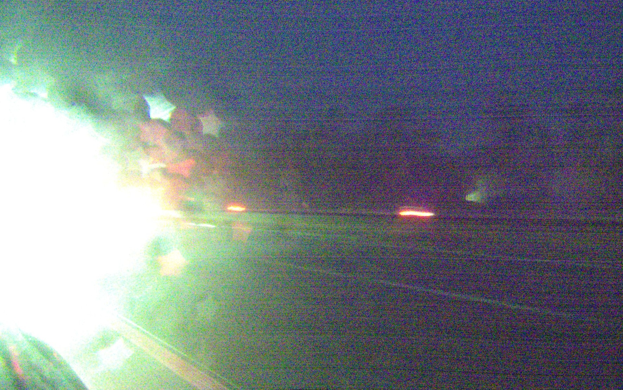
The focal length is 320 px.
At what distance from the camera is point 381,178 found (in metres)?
51.2

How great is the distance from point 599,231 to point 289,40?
9.32 metres

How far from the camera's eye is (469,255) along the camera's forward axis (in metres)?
8.55

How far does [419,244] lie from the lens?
9.85m

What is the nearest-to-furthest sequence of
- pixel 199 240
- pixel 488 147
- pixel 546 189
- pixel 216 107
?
pixel 216 107 < pixel 199 240 < pixel 546 189 < pixel 488 147

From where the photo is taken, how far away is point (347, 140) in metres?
61.0

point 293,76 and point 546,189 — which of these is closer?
point 293,76

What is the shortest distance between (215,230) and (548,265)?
44.0 feet

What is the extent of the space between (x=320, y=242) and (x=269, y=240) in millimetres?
1944

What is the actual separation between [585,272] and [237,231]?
1237cm

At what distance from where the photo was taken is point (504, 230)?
28.5 feet

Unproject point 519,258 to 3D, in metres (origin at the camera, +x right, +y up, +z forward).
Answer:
(5.06, -1.50, 7.69)

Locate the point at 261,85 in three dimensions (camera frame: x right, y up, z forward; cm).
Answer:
(-20, 46, 143)

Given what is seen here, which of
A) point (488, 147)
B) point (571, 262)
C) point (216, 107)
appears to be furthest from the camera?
point (488, 147)

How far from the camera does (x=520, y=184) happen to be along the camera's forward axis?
1566 inches

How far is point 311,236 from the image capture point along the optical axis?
1286 centimetres

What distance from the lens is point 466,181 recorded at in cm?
4553

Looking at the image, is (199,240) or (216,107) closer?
(216,107)

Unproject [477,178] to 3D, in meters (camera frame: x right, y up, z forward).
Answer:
(22.18, 1.87, 42.04)

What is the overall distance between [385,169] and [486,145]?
14.5 meters

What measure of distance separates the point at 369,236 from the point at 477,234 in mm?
3370

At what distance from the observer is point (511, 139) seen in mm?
45078
